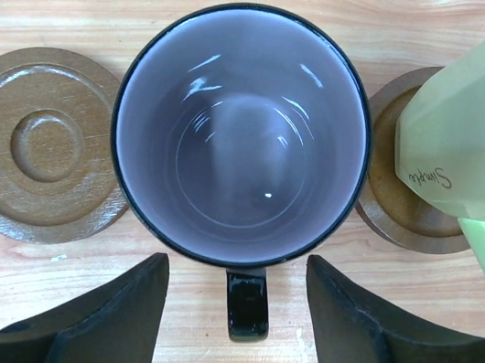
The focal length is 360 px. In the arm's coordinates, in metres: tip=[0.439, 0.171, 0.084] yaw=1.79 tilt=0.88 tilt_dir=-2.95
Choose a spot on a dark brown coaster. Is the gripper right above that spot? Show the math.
Dark brown coaster: pixel (39, 183)
Spot straight below the gripper: (236, 263)
Offset right in the image ≈ -0.110 m
Offset up in the image ≈ 0.038 m
Image right, in the arm's axes = (cos(yaw), sin(yaw)) = (cos(1.79), sin(1.79)) = (-0.217, 0.976)
Image up, in the arm's axes = (-sin(yaw), cos(yaw)) = (-0.976, -0.217)
Move = offset right × image right + offset up × image up = -0.110 × (-0.217, 0.976) + 0.038 × (-0.976, -0.217) = (-0.013, -0.116) m
Target = tip + move = (0.439, 0.171) + (-0.013, -0.116) = (0.426, 0.055) m
Length of the move = √((-0.013)² + (-0.116)²) = 0.117 m
Lined up (within 0.02 m)? 0.117 ≥ 0.02, so no
